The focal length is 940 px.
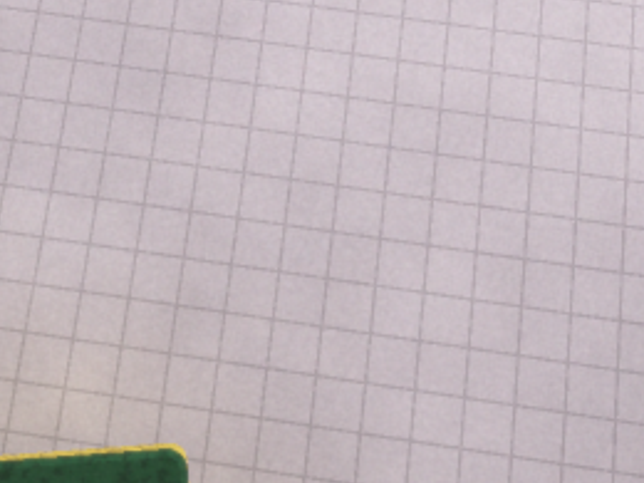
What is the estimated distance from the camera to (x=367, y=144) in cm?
18.2

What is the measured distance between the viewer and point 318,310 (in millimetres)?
175

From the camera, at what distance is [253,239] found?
0.18 meters

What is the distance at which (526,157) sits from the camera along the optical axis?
18.6 centimetres

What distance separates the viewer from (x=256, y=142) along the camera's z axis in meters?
0.18
